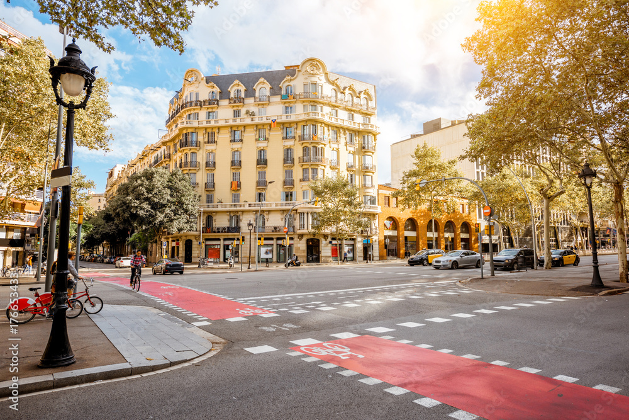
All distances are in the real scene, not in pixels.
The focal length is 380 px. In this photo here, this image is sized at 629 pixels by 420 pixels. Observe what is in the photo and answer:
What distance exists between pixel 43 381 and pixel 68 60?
4453 mm

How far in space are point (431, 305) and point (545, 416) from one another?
7993 mm

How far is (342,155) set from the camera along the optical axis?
53.7 m

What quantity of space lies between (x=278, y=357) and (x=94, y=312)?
664 cm

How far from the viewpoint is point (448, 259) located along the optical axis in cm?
3072

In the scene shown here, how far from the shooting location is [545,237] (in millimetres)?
29672

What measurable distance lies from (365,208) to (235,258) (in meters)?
18.7

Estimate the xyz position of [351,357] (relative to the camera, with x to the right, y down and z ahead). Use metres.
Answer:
(0.59, 2.32, 6.07)

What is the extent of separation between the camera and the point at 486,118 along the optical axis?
1989cm

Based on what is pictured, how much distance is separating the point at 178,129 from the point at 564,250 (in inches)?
1927

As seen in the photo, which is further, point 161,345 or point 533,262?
point 533,262

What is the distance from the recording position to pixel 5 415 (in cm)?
393

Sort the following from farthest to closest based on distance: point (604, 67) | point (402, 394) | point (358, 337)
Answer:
point (604, 67), point (358, 337), point (402, 394)

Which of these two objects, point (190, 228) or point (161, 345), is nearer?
point (161, 345)

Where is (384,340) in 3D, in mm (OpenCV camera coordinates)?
(1314, 2452, 7207)

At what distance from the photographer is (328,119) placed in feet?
173

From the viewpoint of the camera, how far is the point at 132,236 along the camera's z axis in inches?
2434

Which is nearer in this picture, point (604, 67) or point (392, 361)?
point (392, 361)

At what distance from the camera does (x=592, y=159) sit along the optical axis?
2680cm

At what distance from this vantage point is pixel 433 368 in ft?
17.9

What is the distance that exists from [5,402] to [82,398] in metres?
0.79

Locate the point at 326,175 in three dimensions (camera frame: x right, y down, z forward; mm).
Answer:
(1586, -4392, 49719)

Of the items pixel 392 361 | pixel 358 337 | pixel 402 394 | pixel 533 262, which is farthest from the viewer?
pixel 533 262
